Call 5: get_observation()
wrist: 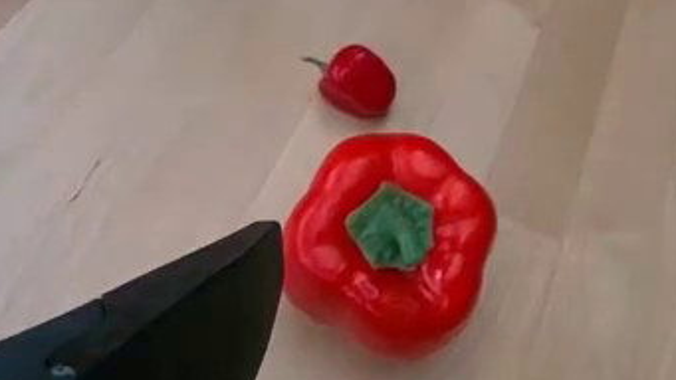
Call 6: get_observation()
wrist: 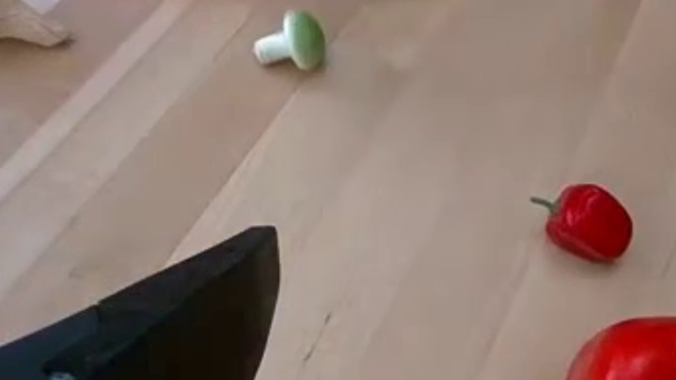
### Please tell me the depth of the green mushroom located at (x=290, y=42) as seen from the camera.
31.9 centimetres.

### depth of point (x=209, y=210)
30.2 centimetres.

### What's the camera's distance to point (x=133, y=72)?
33.9 centimetres.

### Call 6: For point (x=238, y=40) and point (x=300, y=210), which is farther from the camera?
Point (x=238, y=40).

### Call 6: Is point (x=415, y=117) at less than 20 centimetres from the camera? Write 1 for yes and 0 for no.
0

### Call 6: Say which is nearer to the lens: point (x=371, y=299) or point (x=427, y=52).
Point (x=371, y=299).

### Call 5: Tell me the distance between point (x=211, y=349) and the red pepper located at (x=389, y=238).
12.4 centimetres.

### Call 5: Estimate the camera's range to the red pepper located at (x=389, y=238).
21.3 centimetres.

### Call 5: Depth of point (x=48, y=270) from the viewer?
27.5 centimetres.

